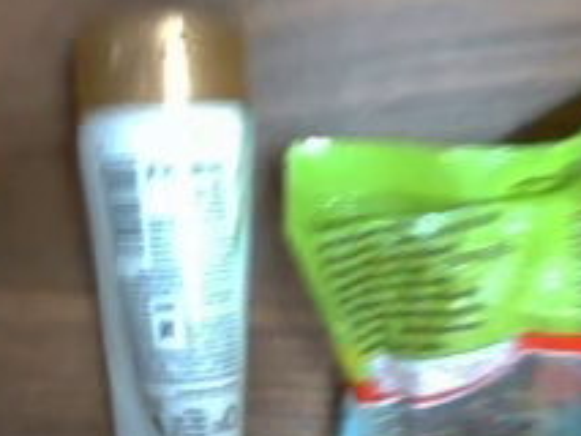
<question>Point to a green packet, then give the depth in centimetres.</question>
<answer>508,358, 25.6 cm</answer>
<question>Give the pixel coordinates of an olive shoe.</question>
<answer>I don't see an olive shoe.</answer>
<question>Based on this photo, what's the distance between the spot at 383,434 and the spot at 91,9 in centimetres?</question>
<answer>15.8 cm</answer>
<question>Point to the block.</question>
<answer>The camera can't see the block from here.</answer>
